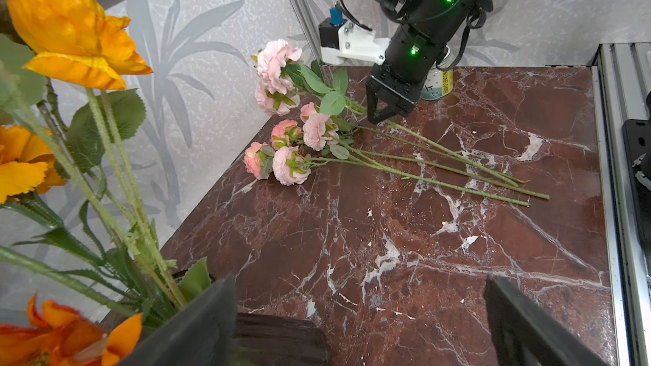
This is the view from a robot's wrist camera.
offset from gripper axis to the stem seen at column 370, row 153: 2.1 cm to the right, 15.9 cm down
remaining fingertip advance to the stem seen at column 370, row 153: 39.6 cm
